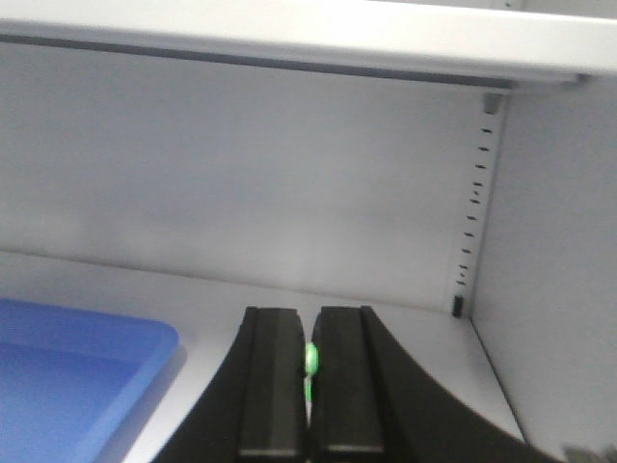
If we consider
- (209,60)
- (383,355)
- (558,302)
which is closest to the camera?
(383,355)

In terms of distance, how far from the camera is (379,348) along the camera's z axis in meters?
0.10

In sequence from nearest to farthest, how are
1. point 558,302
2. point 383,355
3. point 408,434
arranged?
point 408,434 < point 383,355 < point 558,302

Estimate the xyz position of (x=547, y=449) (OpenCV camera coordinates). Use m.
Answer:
(0.170, 0.165, 0.339)

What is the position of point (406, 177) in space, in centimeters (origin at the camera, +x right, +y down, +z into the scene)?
(11.8, -4.4, 56.3)

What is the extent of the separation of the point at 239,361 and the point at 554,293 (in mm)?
324

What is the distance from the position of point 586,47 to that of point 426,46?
0.07 metres

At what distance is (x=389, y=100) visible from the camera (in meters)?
0.55

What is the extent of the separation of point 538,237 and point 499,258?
0.10 metres

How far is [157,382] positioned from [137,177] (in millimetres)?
290

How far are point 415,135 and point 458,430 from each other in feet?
1.66

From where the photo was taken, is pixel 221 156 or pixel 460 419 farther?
pixel 221 156

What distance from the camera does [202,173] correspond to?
59.2cm

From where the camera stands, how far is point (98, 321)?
0.42 meters

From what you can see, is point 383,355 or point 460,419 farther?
point 383,355

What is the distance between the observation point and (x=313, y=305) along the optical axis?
57.1 centimetres

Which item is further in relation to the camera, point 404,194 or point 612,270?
point 404,194

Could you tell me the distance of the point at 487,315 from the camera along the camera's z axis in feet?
1.69

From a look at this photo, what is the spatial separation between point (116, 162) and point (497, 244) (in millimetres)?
459

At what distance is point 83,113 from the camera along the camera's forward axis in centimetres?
59.1

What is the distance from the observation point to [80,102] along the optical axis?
58.7 cm

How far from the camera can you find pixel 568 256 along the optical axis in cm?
33.6

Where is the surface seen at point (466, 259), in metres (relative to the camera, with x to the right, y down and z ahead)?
(0.190, 0.054, 0.569)
